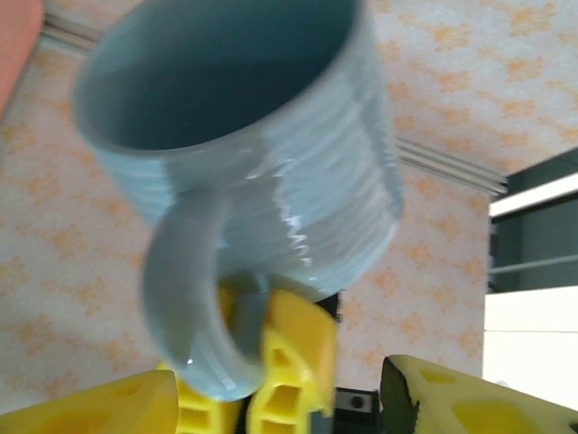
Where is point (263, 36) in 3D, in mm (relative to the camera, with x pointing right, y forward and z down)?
(-10, 160, -68)

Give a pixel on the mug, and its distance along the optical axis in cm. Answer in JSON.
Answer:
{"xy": [256, 148], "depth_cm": 9.7}

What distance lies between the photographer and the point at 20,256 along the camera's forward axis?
61.8 centimetres

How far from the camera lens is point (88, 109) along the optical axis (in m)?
0.124

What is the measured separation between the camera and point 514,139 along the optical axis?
772mm

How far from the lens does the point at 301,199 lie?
113mm

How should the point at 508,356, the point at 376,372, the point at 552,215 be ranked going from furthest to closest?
the point at 552,215 > the point at 508,356 > the point at 376,372

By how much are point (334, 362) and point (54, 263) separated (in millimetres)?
617

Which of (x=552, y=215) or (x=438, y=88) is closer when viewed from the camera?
(x=438, y=88)

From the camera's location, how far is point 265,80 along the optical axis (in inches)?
6.81

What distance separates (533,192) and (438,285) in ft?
7.789

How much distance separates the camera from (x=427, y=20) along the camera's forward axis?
0.566 m

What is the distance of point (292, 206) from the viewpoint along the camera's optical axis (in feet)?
0.370

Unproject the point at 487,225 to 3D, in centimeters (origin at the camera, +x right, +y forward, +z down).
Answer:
(41.7, 90.0, 1.8)

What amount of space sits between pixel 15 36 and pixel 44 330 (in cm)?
43.8

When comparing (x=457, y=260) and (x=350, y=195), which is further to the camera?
(x=457, y=260)

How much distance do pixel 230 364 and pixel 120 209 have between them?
63.4 centimetres

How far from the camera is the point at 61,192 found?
25.91 inches
